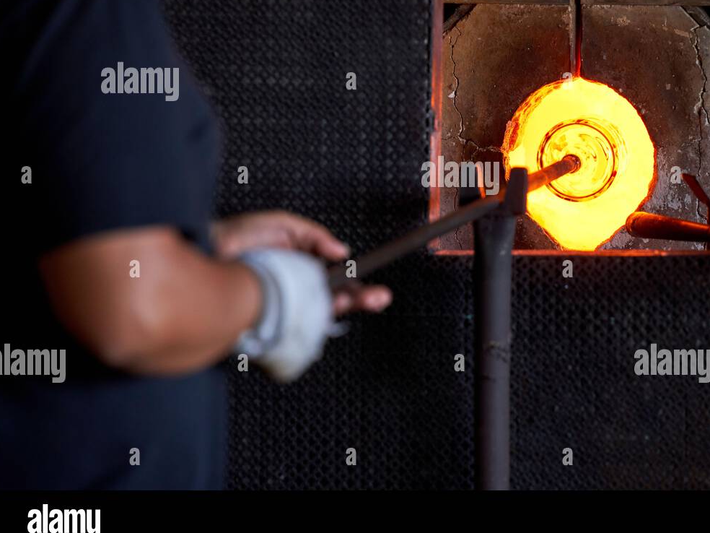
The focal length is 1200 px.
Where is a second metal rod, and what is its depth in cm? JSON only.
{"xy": [442, 226], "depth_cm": 164.4}
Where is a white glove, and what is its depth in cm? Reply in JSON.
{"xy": [288, 313], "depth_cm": 131.4}
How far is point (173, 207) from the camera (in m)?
1.253
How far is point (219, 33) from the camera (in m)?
1.906
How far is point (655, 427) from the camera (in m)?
1.884
